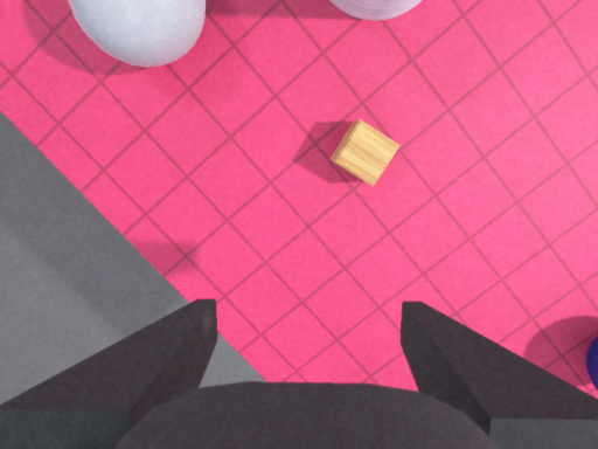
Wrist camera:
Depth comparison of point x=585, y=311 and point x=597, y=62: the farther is point x=585, y=311.
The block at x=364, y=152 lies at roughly 0.23 metres from the camera.
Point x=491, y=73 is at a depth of 0.24 metres.
